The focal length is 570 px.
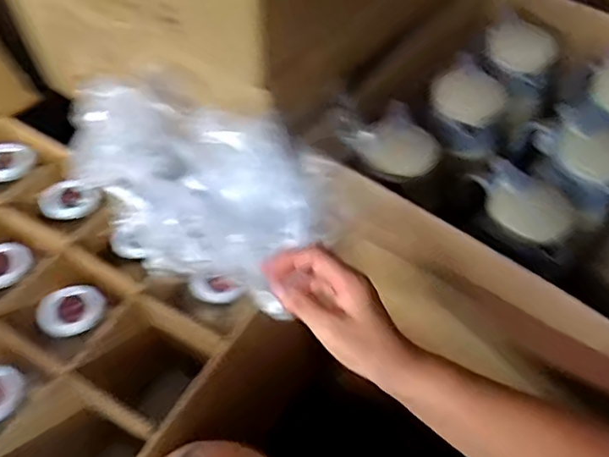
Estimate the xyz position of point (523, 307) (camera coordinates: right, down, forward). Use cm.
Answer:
(21.0, 7.6, 53.3)

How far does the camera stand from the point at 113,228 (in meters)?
0.68

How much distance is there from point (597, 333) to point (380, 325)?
0.22m

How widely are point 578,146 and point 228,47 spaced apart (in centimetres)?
42.7

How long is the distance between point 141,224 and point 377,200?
0.27 metres

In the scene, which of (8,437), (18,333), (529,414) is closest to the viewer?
(529,414)

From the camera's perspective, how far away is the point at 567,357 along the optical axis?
52.5 centimetres

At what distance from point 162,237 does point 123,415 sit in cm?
18.5

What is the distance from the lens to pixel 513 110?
2.428ft

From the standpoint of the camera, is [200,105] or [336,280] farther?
[200,105]

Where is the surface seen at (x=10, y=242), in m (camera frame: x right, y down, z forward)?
(-0.338, 0.016, 0.681)

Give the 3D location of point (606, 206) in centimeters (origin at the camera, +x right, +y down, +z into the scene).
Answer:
(35.2, -2.5, 64.1)

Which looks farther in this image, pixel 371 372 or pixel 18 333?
pixel 18 333

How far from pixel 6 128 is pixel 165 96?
0.26 metres

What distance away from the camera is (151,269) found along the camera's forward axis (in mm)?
629

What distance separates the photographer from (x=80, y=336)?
627 millimetres

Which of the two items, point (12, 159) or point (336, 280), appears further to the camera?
point (12, 159)

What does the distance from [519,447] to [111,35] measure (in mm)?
592

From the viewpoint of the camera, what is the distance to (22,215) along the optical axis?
2.292 feet

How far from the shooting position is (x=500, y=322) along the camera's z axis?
0.56 metres

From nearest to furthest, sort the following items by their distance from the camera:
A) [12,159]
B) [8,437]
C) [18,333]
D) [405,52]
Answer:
[8,437] < [18,333] < [12,159] < [405,52]

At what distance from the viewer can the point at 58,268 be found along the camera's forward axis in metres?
0.65

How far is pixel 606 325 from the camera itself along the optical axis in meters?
0.49
